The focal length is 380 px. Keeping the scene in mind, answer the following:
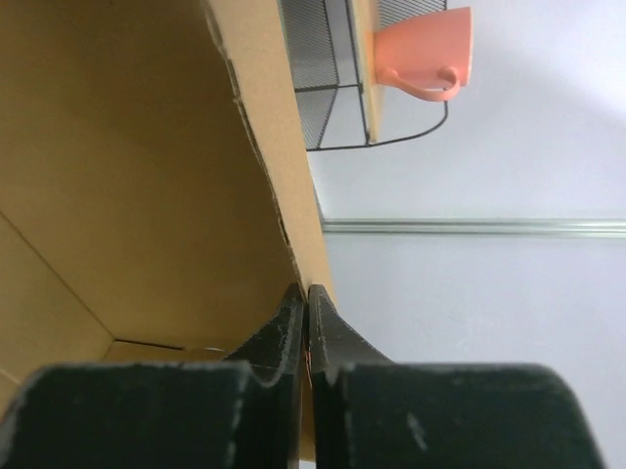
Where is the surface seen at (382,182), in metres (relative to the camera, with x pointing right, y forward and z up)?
(0.148, 0.790, 0.110)

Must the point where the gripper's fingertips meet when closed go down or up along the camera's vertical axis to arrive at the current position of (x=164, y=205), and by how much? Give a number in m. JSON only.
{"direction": "up", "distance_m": 0.035}

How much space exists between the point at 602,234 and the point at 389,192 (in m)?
0.42

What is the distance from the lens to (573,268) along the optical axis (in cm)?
72.8

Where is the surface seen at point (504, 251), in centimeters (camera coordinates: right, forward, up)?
(39.7, 78.4, -3.3)

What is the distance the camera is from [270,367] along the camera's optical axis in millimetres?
72

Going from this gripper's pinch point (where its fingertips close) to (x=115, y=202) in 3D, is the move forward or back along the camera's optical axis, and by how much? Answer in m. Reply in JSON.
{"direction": "forward", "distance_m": 0.041}

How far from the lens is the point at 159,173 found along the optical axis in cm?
17.2

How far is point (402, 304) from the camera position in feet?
2.48

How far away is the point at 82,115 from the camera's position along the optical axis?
15.9cm

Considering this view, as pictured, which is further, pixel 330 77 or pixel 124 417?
pixel 330 77

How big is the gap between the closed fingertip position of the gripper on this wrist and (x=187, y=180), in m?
0.07

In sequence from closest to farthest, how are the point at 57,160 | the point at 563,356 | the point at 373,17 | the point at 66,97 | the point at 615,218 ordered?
the point at 66,97 → the point at 57,160 → the point at 373,17 → the point at 563,356 → the point at 615,218

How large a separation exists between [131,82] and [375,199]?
0.72 meters

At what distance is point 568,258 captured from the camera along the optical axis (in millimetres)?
743

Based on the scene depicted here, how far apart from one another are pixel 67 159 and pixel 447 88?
0.38m

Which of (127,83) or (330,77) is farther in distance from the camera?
(330,77)

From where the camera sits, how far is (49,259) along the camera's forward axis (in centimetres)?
23.4

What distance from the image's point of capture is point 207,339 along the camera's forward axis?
25.6 cm

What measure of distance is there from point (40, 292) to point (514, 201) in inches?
31.06

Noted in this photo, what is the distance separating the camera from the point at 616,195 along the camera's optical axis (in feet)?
2.31

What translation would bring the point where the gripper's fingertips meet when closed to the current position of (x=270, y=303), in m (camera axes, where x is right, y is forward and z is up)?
(-0.021, 0.062, -0.017)

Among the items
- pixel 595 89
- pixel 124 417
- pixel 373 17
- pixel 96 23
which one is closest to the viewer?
pixel 124 417

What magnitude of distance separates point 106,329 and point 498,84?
24.28 inches

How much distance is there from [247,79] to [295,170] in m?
0.04

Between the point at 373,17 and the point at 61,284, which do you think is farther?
the point at 373,17

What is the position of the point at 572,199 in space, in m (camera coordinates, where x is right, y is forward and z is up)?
(0.505, 0.731, 0.069)
